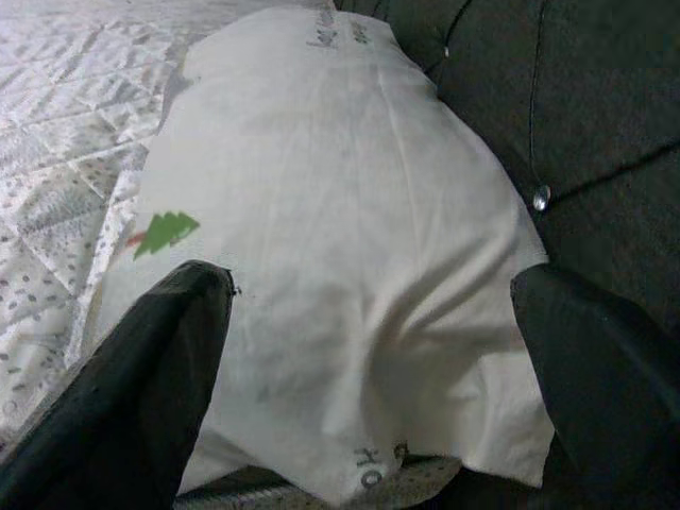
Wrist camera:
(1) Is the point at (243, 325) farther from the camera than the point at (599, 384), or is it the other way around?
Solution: point at (243, 325)
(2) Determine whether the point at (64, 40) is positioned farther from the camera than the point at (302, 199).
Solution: Yes
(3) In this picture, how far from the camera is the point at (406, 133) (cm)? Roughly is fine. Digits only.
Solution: 34
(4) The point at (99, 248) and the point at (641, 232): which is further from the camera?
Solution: point at (99, 248)
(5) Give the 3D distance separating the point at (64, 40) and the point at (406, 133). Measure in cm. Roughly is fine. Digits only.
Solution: 78
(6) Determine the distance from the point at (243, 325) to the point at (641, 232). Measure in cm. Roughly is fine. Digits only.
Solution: 24
